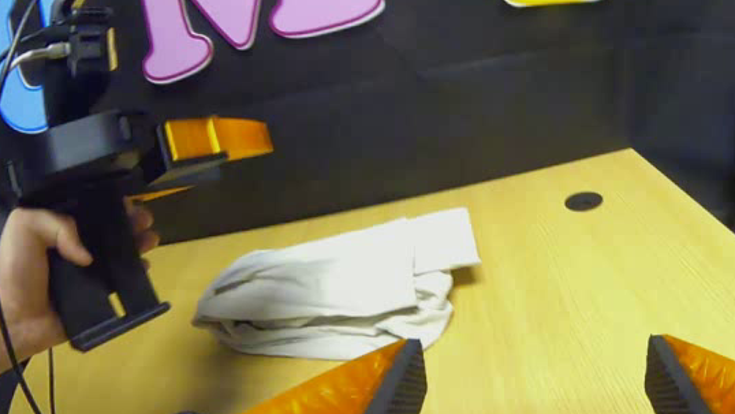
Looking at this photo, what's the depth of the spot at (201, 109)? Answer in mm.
Around 620 millimeters.
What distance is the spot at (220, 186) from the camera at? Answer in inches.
Around 28.9 inches.
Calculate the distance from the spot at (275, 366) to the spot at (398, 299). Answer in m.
Around 0.178 meters.
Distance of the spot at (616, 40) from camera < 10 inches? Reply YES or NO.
NO.
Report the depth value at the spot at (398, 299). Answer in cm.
Around 45.9 centimeters.
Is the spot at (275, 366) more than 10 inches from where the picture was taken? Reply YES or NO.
YES.
